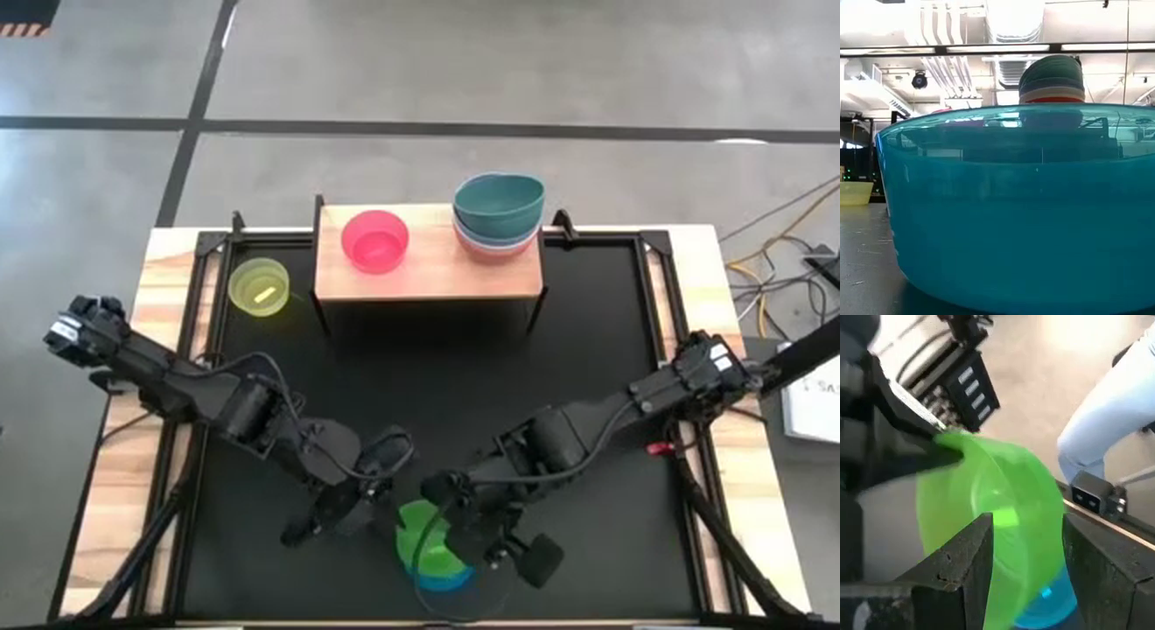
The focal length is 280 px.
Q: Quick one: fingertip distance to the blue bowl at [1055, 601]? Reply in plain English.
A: 254 millimeters.
